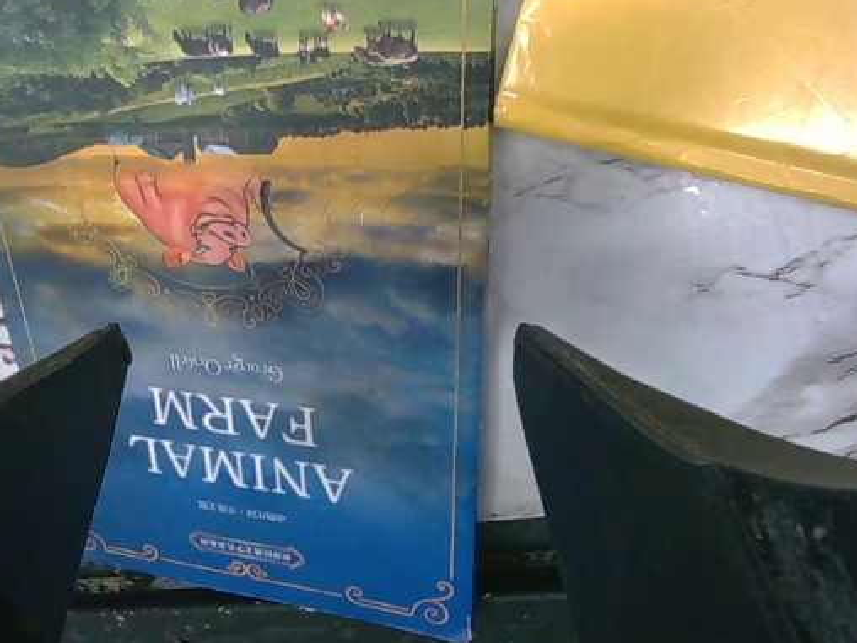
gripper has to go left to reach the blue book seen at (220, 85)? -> Yes
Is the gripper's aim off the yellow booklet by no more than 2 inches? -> No
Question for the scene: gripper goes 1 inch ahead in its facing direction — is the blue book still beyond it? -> Yes
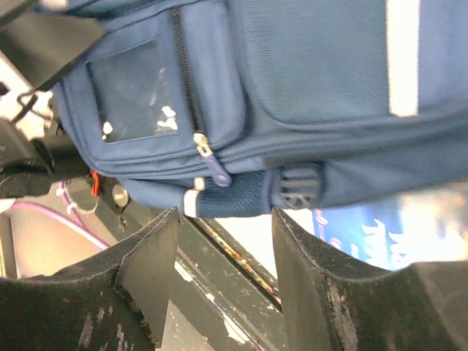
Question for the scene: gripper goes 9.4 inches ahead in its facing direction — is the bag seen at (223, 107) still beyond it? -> No
